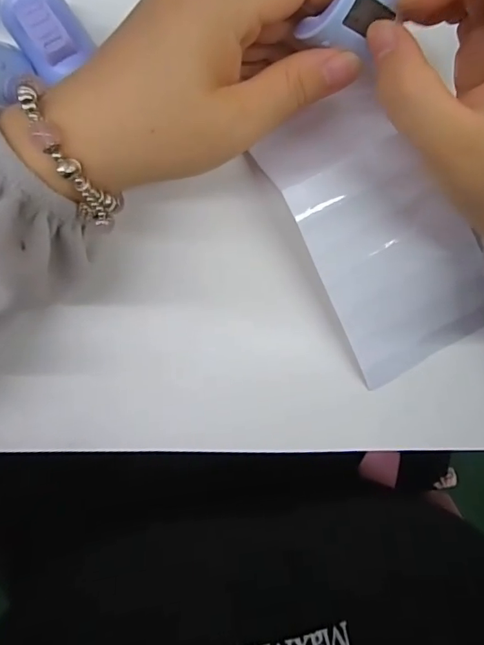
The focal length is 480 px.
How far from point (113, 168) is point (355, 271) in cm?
12.3

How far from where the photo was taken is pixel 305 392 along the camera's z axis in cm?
27.0

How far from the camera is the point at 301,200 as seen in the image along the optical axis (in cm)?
21.6

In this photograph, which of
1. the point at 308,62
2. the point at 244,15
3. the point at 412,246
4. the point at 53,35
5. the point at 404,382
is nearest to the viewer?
the point at 244,15

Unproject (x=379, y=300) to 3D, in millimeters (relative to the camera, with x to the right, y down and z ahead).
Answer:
(70, -11, 241)

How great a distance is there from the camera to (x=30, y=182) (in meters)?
0.169

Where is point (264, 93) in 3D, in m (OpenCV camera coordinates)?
(0.008, -0.086, 0.170)

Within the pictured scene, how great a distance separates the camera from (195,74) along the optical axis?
156 millimetres

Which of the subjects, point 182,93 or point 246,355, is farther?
point 246,355

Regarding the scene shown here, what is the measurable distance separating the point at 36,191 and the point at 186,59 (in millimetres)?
70

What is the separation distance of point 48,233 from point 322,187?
0.387 ft

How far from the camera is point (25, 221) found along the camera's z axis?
6.76 inches

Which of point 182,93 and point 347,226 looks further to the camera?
point 347,226

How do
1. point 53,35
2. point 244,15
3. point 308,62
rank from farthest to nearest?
1. point 53,35
2. point 308,62
3. point 244,15

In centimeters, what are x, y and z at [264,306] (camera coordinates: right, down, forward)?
(1.3, -1.0, 26.6)

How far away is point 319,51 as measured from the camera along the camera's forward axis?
6.70 inches

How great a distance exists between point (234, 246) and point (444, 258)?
0.112m

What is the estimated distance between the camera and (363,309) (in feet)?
0.789

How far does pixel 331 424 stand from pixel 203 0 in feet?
0.696

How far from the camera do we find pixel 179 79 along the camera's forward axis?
0.156 m

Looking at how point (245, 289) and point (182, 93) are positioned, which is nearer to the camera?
point (182, 93)

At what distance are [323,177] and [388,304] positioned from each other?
0.075 metres

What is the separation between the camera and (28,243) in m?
0.173
